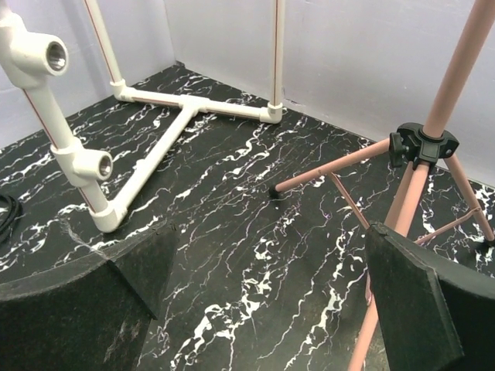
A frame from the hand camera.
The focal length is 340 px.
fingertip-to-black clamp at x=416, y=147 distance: 9.2 in
